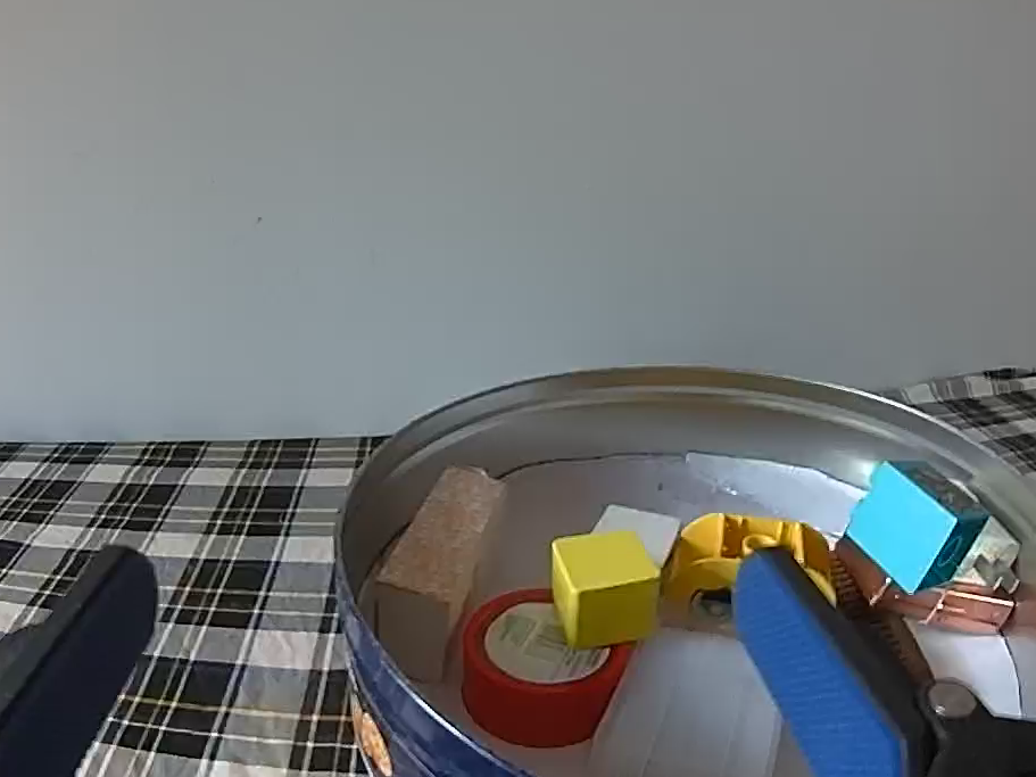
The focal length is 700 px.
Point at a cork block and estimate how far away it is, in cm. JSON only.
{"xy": [421, 584], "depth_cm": 20.9}
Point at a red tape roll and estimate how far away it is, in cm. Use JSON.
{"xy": [529, 687], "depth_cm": 18.3}
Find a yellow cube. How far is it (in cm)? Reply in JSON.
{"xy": [605, 579], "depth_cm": 19.4}
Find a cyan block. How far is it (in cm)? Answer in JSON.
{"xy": [914, 518], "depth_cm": 18.7}
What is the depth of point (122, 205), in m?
0.385
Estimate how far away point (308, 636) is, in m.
0.254
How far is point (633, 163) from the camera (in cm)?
38.7
